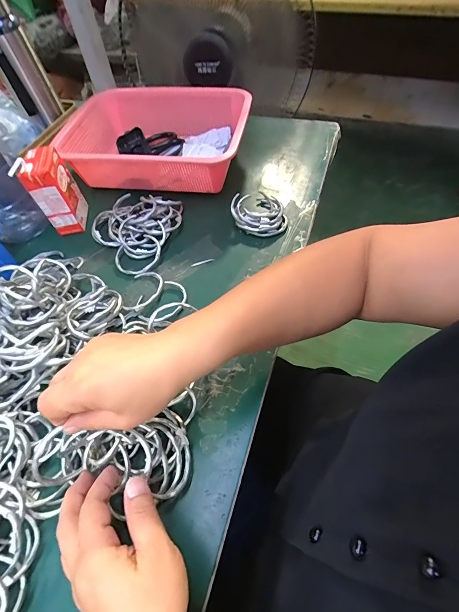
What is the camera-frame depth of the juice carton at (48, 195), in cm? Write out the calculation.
Edge pixels: (21, 157), (84, 232)
True span across the view ≈ 14.5 cm
Span in pixels = √((84 − 21)² + (232 − 157)²) = 98 px
Focal length ≈ 320 px
Depth = focal length × true span ÷ span in pixels = 320 × 14.5 ÷ 98 = 47.3 cm
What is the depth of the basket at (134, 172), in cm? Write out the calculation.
Edge pixels: (57, 133), (240, 142)
True span across the view ≈ 32.3 cm
Span in pixels = √((240 − 57)² + (142 − 133)²) = 183 px
Depth = focal length × true span ÷ span in pixels = 320 × 32.3 ÷ 183 = 56.5 cm
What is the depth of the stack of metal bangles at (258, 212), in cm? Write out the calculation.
Edge pixels: (231, 216), (286, 216)
True span across the view ≈ 8.2 cm
Span in pixels = 286 − 231 = 55 px
Depth = focal length × true span ÷ span in pixels = 320 × 8.2 ÷ 55 = 47.7 cm
